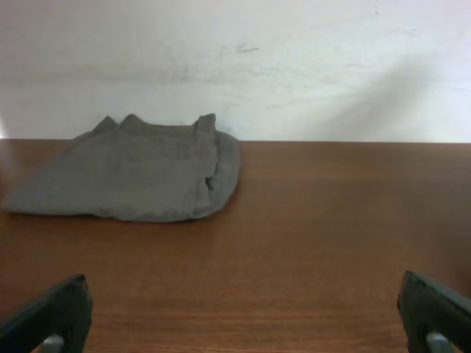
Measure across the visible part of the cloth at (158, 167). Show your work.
Physical size ≈ 30.5 cm
Edge pixels: (40, 169), (238, 167)
Size in pixels = √((238 - 40)² + (169 - 167)²) = 198 px
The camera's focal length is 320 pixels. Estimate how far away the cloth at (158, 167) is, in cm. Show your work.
Depth = focal length · physical size / size in pixels = 320 · 30.5 / 198 = 49.3 cm
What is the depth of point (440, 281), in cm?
31.7
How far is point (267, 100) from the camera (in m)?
0.593
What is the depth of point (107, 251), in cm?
35.7
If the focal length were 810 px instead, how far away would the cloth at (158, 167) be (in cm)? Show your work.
Depth = focal length · physical size / size in pixels = 810 · 30.5 / 198 = 124.8 cm
